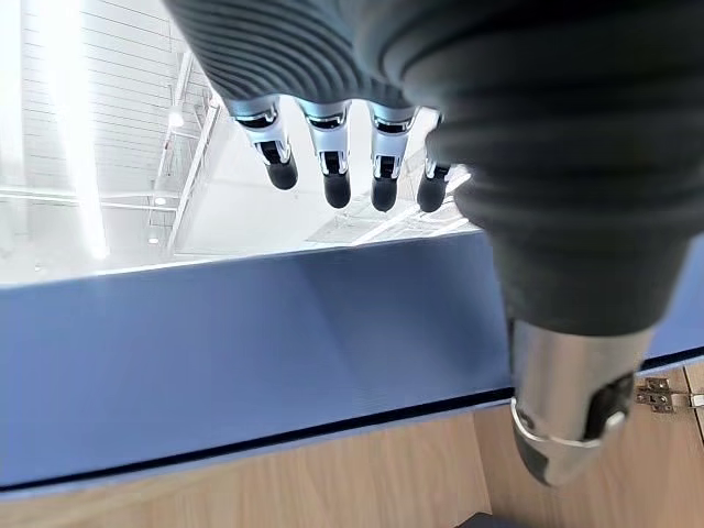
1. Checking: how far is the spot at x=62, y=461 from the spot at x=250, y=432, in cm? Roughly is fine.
3 cm.
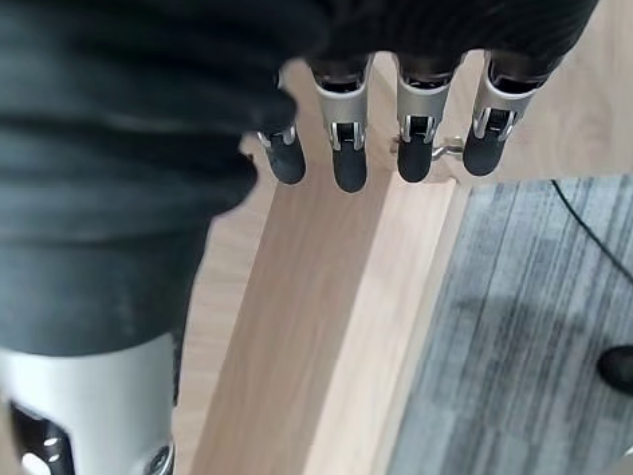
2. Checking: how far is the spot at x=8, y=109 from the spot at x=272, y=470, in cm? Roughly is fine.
58 cm.
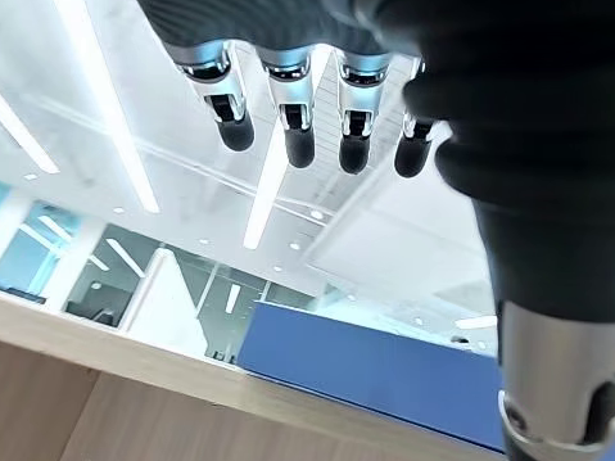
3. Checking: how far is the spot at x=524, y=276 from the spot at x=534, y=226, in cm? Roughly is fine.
1 cm.
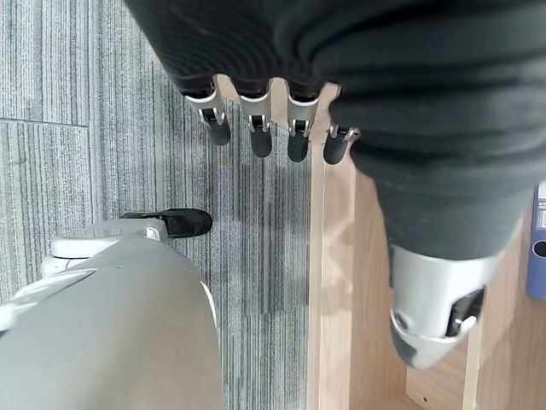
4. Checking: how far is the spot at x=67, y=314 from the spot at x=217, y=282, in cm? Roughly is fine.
50 cm.
